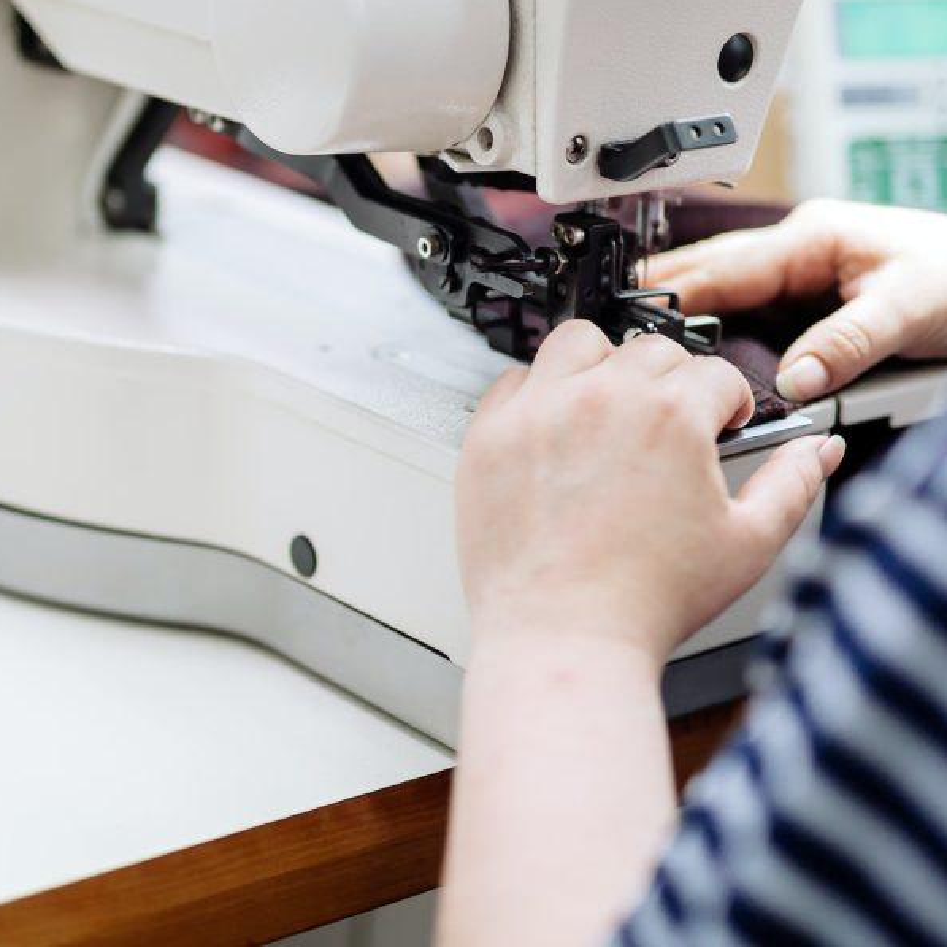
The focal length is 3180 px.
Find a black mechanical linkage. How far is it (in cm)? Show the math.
Location: (502, 262)
Edges: (229, 130), (716, 345)
Size in the image = √((716 − 229)² + (345 − 130)²) = 532 px
True size ≈ 20.2 cm
Distance = focal length × true size / size in the image = 3180 × 20.2 / 532 = 120.7 cm
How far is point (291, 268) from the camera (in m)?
1.382
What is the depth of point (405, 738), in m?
1.210
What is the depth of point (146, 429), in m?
1.282
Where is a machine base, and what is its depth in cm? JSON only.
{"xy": [140, 571], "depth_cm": 129.0}
